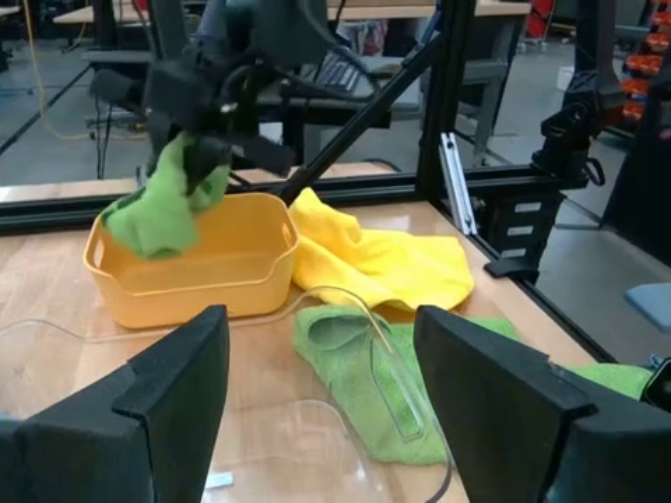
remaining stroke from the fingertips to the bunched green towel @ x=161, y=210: 11.7 inches.
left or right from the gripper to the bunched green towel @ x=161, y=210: Left.
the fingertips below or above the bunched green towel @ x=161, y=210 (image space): Below.
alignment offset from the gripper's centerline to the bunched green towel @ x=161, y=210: Left by 4.7 inches / down by 1.7 inches.
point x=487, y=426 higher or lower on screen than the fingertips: Lower.
